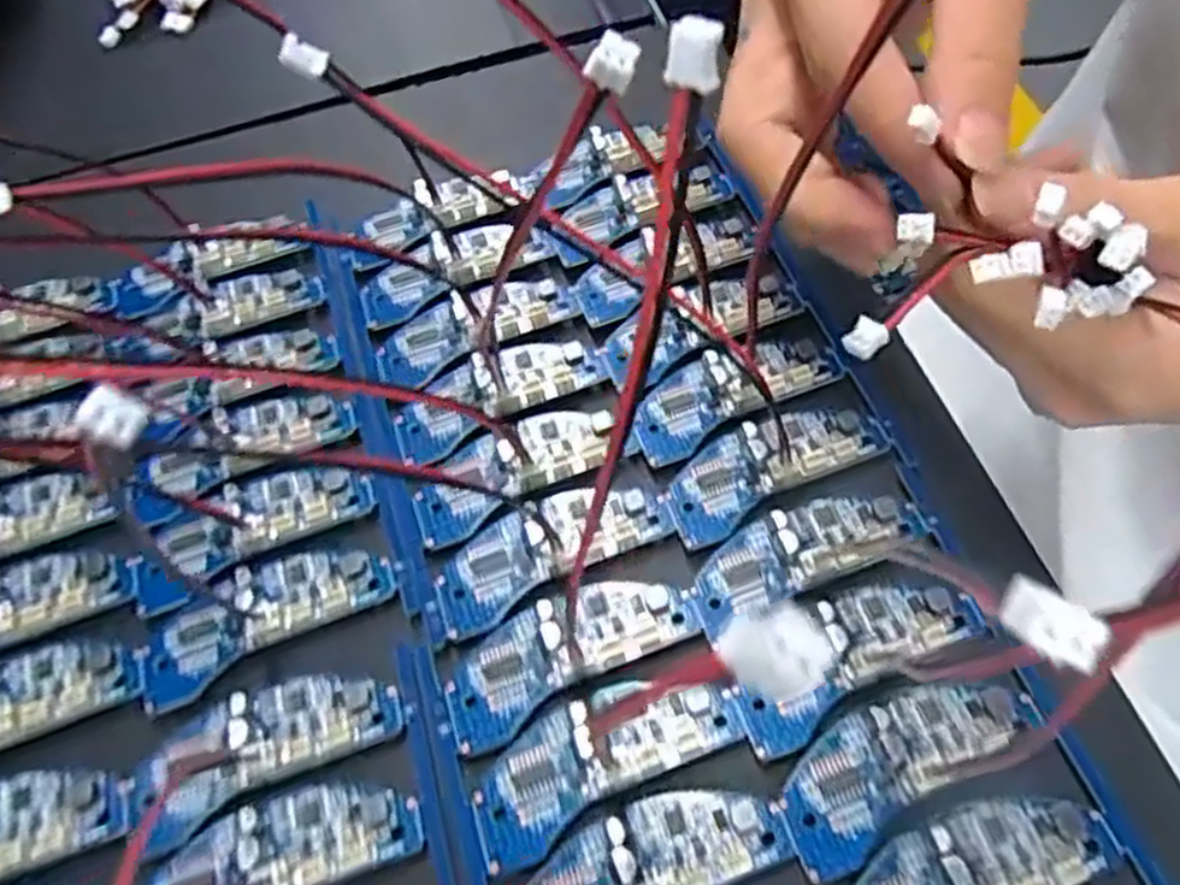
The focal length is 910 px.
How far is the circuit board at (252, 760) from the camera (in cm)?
21.6
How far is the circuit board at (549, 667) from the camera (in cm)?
22.5
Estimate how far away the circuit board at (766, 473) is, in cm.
25.2
